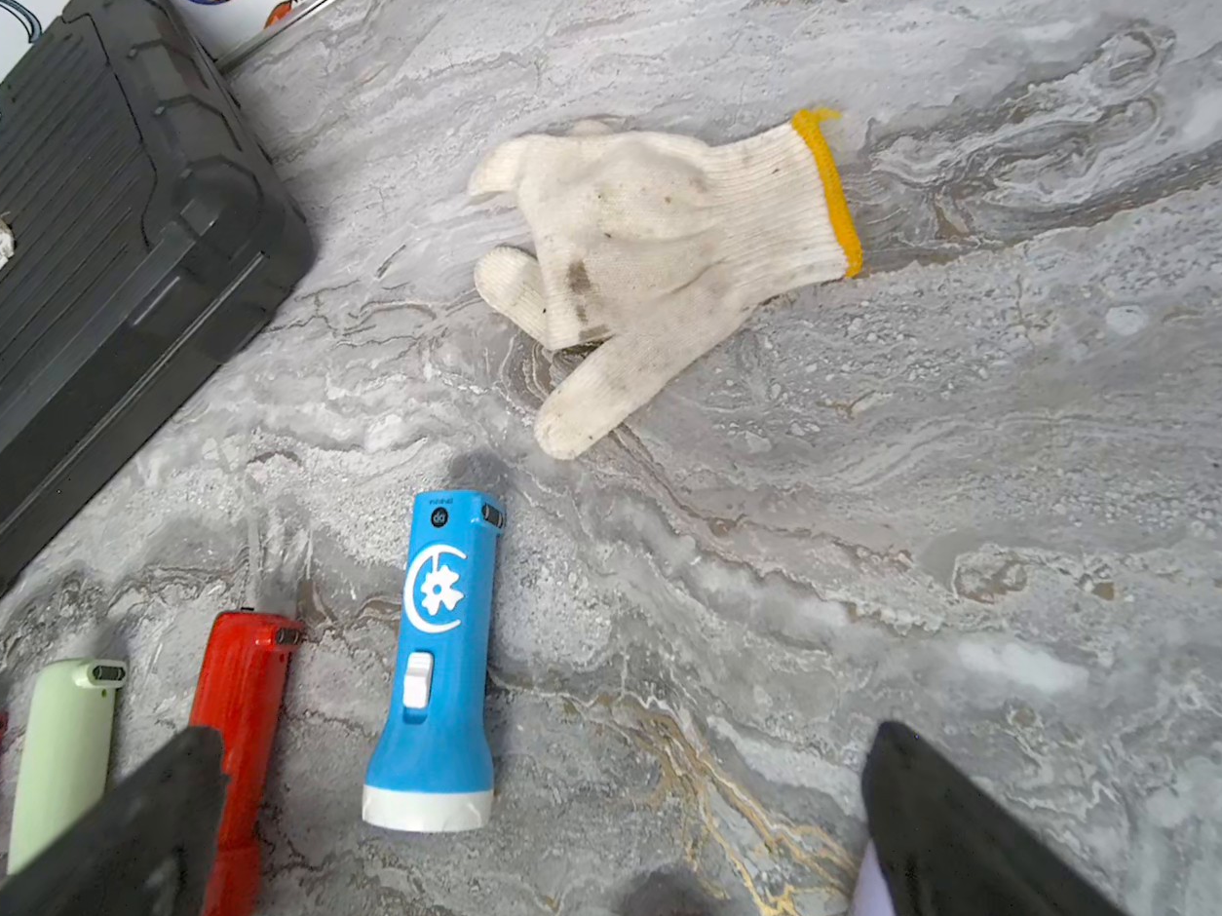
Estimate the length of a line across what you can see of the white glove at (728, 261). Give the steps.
True span: about 16.3 cm
Edges: (493, 307), (857, 237)
Apparent span = sqrt((857 - 493)^2 + (307 - 237)^2) = 371 px
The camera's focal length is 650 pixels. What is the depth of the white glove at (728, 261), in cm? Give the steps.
Distance = focal length * true span / apparent span = 650 * 16.3 / 371 = 28.6 cm
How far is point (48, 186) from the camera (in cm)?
39.3
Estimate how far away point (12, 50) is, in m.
0.503
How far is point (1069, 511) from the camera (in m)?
0.216
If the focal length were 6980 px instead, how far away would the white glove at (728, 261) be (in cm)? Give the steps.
Distance = focal length * true span / apparent span = 6980 * 16.3 / 371 = 306.7 cm
